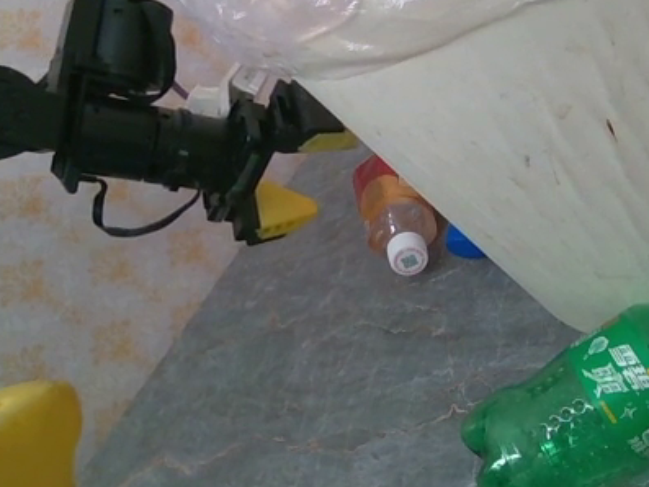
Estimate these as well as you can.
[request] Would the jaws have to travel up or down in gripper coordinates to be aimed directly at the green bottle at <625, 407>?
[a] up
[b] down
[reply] b
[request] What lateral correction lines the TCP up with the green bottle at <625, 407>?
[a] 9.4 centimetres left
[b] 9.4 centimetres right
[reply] b
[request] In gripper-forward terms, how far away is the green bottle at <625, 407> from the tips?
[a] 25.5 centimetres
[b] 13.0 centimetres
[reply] b
